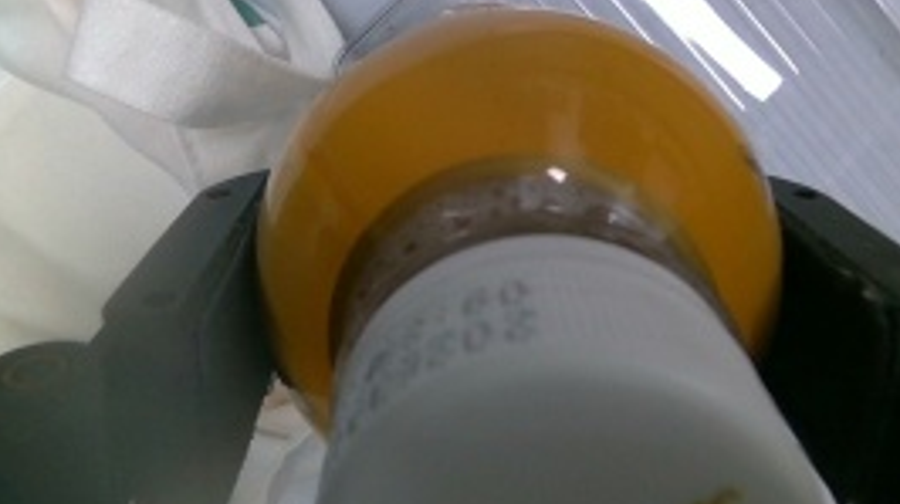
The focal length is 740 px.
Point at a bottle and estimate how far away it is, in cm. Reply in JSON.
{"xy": [519, 235], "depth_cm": 6.7}
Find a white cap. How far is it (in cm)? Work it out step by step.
Pixel: (563, 441)
Edges: (340, 409), (773, 409)
Apparent size = 773 − 340 = 433 px
Real size ≈ 3.2 cm
Depth = focal length × real size ÷ apparent size = 740 × 3.2 ÷ 433 = 5.5 cm
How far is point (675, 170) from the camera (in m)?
0.08
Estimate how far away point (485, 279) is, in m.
0.06
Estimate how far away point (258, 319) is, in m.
0.09
